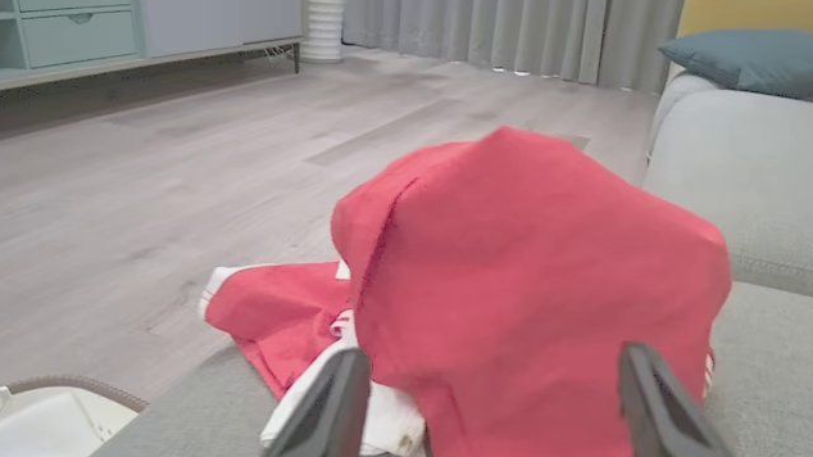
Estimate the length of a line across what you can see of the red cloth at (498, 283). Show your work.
Real size ≈ 13.0 cm
Endpoints: (418, 406), (582, 155)
Apparent size = sqrt((582 - 418)^2 + (406 - 155)^2) = 300 px
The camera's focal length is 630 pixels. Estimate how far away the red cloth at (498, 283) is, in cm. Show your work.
Depth = focal length * real size / apparent size = 630 * 13.0 / 300 = 27.3 cm
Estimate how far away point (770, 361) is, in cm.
38.2
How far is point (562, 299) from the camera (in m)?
0.26
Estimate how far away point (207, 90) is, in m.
2.50
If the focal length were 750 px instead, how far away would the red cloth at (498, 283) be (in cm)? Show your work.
Depth = focal length * real size / apparent size = 750 * 13.0 / 300 = 32.5 cm
